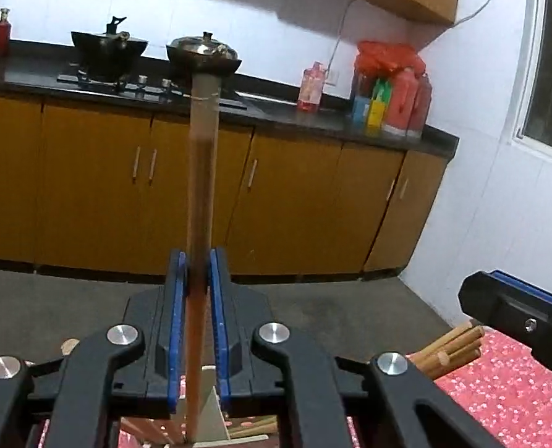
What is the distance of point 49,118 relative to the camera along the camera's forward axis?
104.5 cm

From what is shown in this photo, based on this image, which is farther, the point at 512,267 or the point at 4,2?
the point at 512,267

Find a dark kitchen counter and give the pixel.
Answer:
[12, 70]

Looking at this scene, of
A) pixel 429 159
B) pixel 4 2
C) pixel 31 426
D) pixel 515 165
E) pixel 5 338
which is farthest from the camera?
pixel 429 159

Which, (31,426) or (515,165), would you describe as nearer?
(31,426)

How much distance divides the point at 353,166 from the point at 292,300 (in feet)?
2.16

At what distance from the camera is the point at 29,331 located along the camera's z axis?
3.462 ft

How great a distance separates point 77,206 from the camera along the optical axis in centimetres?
123.6

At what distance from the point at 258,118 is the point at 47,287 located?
3.410 ft

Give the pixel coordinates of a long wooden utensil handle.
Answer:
[201,183]

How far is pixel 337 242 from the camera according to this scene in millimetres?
1831

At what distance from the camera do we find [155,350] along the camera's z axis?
79 mm

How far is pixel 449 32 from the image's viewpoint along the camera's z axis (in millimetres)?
1859

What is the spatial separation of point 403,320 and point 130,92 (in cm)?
162.4

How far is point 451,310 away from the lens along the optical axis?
6.181 feet

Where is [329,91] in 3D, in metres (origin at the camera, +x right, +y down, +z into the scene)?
(0.320, -0.735, 2.064)

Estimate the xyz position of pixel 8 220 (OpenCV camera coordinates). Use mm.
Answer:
(-963, 19, 1151)

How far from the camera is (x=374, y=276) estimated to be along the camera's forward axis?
2.18 metres

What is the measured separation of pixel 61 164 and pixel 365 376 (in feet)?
4.30
